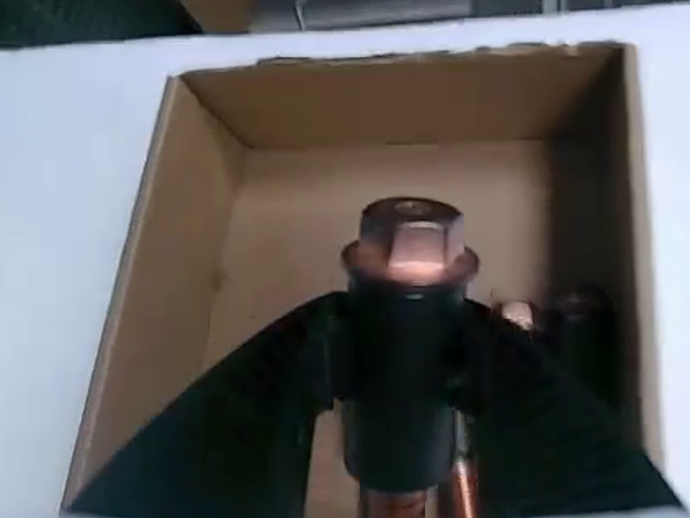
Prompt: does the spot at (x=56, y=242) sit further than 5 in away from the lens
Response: yes

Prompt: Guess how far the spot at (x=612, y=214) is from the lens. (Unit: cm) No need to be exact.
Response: 23 cm

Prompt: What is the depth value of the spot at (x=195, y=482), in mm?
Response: 92 mm

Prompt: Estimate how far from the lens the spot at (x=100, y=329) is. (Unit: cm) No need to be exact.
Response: 29 cm

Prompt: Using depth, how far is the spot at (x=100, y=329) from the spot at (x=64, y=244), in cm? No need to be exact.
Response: 4 cm

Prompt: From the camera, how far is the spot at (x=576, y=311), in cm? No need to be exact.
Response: 21 cm

